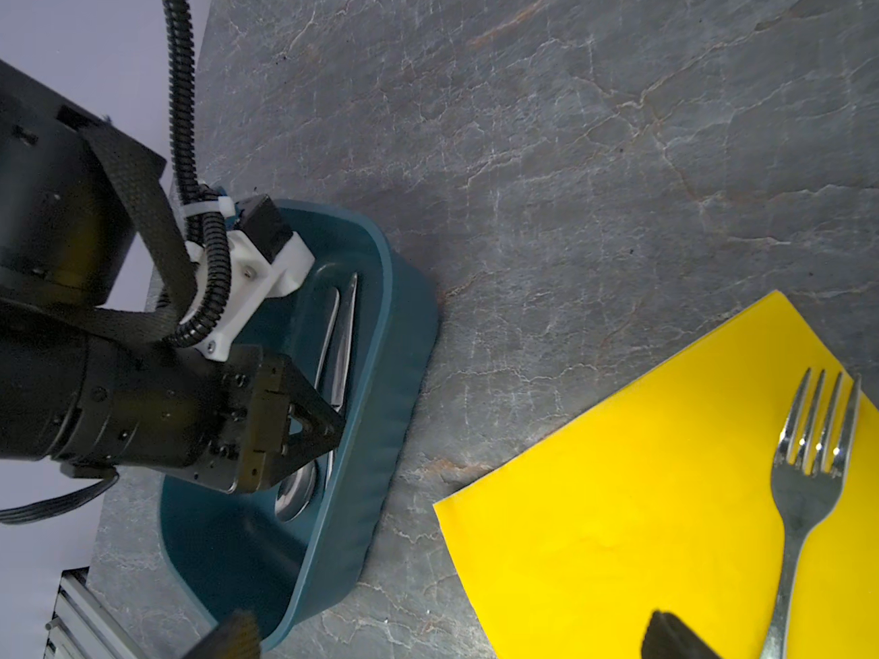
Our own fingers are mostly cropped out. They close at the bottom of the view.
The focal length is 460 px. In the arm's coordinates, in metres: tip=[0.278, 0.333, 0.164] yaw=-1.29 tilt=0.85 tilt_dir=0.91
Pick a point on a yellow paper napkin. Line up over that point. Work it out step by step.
Yellow paper napkin: at (624, 524)
Spot straight below the gripper: (619, 543)
Gap right in the image ≈ 0.002 m
Gap up in the image ≈ 0.009 m
Image right, in the arm's axes = (cos(yaw), sin(yaw)) = (cos(-1.29), sin(-1.29)) = (0.277, -0.961)
Image up, in the arm's axes = (-sin(yaw), cos(yaw)) = (0.961, 0.277)
Move = gap right * image right + gap up * image up = 0.002 * (0.277, -0.961) + 0.009 * (0.961, 0.277) = (0.009, 0.001) m
Goal = tip + move = (0.278, 0.333) + (0.009, 0.001) = (0.287, 0.334) m
Distance to move = sqrt(0.009^2 + 0.001^2) = 0.009 m
Lined up before moving (within 0.02 m)? 0.009 < 0.02, so yes
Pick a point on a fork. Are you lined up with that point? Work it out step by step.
Fork: at (803, 485)
Spot straight below the gripper: (619, 543)
Gap right in the image ≈ 0.073 m
Gap up in the image ≈ 0.026 m
Image right, in the arm's axes = (cos(yaw), sin(yaw)) = (cos(-1.29), sin(-1.29)) = (0.277, -0.961)
Image up, in the arm's axes = (-sin(yaw), cos(yaw)) = (0.961, 0.277)
Move = gap right * image right + gap up * image up = 0.073 * (0.277, -0.961) + 0.026 * (0.961, 0.277) = (0.045, -0.063) m
Goal = tip + move = (0.278, 0.333) + (0.045, -0.063) = (0.323, 0.270) m
Distance to move = sqrt(0.045^2 + (-0.063)^2) = 0.077 m
Lined up (within 0.02 m)? 0.077 >= 0.02, so no
